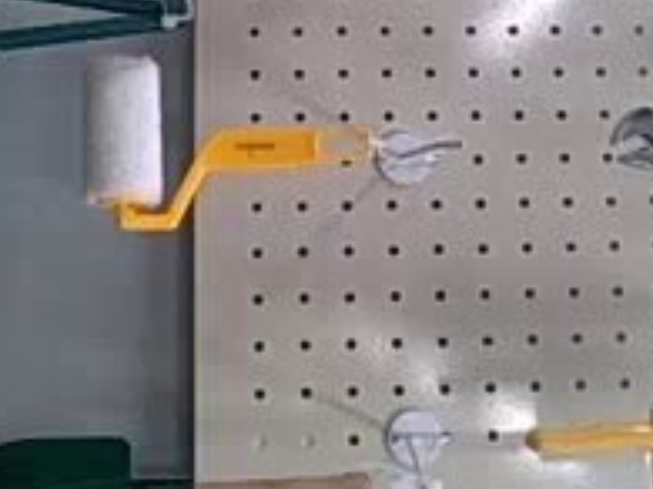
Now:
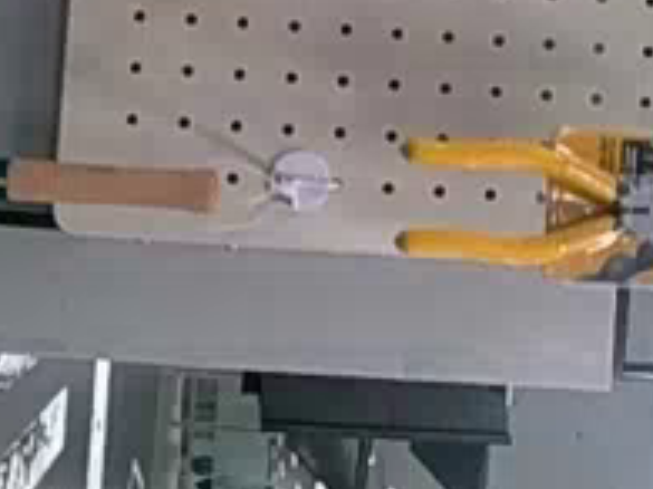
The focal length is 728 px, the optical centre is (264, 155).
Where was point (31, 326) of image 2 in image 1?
out of view
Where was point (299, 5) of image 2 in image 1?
[398, 276]
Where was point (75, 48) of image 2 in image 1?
[203, 333]
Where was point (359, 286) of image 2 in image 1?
out of view
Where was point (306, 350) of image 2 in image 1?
out of view
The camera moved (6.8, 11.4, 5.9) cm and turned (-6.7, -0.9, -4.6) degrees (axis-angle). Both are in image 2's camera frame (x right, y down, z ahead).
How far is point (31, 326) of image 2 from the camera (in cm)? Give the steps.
Match in image 1: out of view, so can't triangulate
Depth: about 43.0 cm
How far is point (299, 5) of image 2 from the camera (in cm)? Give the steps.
Match in image 1: (398, 276)
Lens distortion: small
Corrected for the turn = (398, 276) rotated by (6.7, 0.9, 4.6) degrees = (401, 201)
Disparity in y = 201 - 5 = 196 px
Pixels from centre = 201 - 155 = 46 px
Depth = (focal length * move down - pixels from centre * move ahead) / disparity = (728 * 11.4 - 46 * 5.9) / 196 = (8299.2 - 271.4) / 196 = 8027.8 / 196 = 41.0 cm
